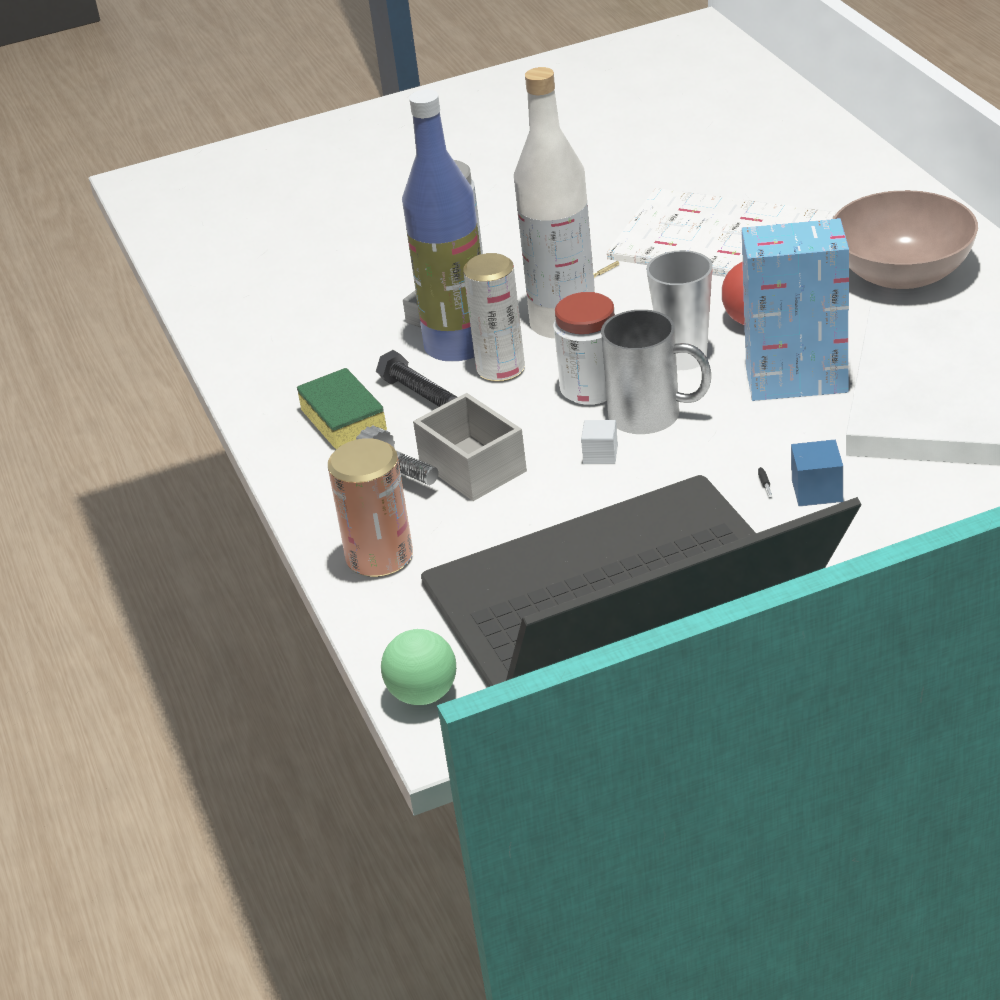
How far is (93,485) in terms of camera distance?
3.246 metres

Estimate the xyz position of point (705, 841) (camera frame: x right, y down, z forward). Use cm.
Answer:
(15.8, 26.2, 152.4)

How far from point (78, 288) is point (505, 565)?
6.879 ft

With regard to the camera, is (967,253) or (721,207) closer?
(967,253)

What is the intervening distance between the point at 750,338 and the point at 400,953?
0.901m

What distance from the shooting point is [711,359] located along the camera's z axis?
2.130 metres

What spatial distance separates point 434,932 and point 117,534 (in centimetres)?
99.7

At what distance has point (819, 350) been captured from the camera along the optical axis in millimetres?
2023

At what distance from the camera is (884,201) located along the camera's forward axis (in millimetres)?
2259

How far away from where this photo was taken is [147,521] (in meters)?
3.154

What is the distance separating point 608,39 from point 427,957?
1281 millimetres

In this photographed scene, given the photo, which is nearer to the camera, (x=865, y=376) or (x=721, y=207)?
(x=865, y=376)

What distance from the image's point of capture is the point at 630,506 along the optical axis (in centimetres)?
192.4

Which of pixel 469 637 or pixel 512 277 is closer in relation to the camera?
pixel 469 637

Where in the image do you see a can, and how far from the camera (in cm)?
[370,507], 184.2 cm

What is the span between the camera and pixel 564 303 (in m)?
2.053

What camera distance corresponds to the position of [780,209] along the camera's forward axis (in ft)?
7.692

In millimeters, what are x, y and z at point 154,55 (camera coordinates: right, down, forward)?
(-793, -1021, 4553)
